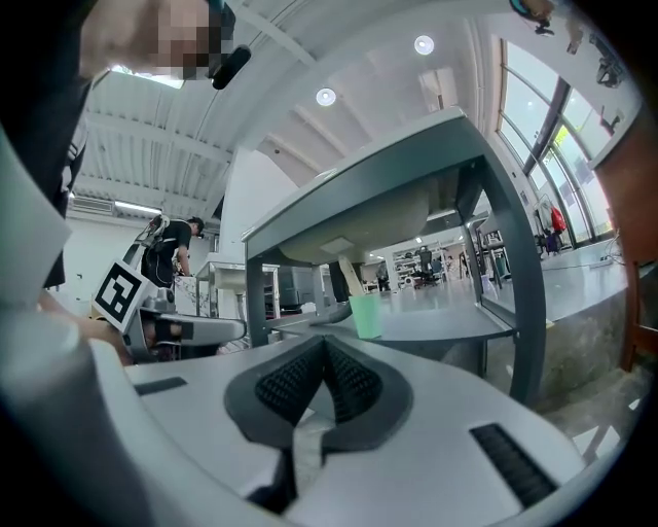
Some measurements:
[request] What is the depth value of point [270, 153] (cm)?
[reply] 509.0 cm
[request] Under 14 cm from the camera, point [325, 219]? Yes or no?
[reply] no
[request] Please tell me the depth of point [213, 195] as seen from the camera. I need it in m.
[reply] 2.625 m
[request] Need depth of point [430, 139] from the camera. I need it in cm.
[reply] 17.3 cm
